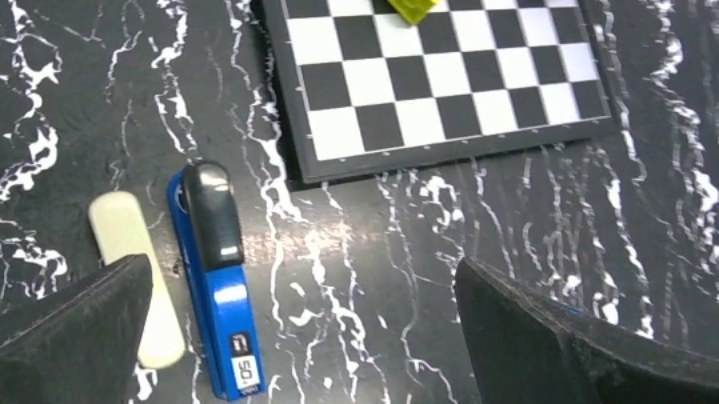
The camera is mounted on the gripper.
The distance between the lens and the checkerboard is 433 mm.
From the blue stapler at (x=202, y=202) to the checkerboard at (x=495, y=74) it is 275 mm.
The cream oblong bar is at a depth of 291 mm.
